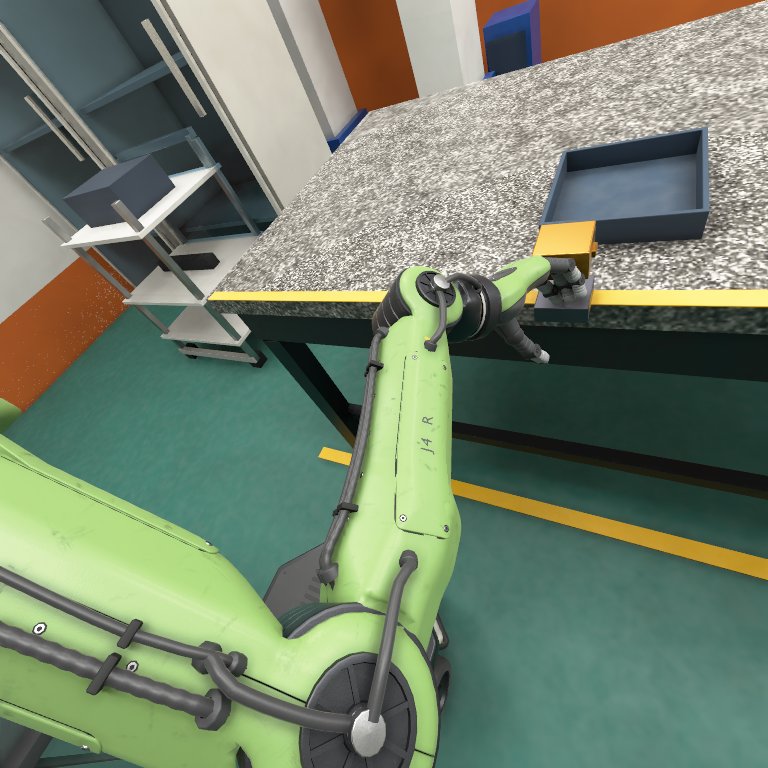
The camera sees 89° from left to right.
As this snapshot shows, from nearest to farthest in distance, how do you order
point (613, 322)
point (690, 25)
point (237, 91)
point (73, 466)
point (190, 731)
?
point (190, 731) → point (613, 322) → point (690, 25) → point (237, 91) → point (73, 466)

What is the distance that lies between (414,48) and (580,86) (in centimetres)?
142.5

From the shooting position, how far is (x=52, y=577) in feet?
0.501

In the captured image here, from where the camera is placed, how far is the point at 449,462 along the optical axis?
276 mm

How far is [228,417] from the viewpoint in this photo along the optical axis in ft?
6.610

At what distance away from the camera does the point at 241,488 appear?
5.558ft

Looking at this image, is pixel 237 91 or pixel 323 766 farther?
pixel 237 91

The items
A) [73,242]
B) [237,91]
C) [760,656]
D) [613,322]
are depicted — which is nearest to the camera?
[613,322]

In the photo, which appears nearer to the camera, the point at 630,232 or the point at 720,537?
the point at 630,232

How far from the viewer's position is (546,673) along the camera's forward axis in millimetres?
980

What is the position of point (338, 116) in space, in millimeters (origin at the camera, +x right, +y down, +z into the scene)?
(-299, -1758, 2555)

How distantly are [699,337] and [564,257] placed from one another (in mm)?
260

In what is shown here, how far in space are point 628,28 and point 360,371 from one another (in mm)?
2563

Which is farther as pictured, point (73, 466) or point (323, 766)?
point (73, 466)

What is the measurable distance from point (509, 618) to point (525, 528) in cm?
25.4

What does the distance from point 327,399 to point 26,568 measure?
1150 millimetres

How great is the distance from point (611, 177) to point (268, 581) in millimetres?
1523

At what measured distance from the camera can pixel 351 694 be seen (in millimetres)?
170

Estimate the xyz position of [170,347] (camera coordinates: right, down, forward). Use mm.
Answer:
(-1473, -252, 2682)

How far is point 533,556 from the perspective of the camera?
1.147 m

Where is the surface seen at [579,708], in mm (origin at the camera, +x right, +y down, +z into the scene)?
(463, 769, 922)

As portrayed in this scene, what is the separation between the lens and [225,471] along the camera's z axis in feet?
5.870

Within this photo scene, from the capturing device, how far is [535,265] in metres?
0.412
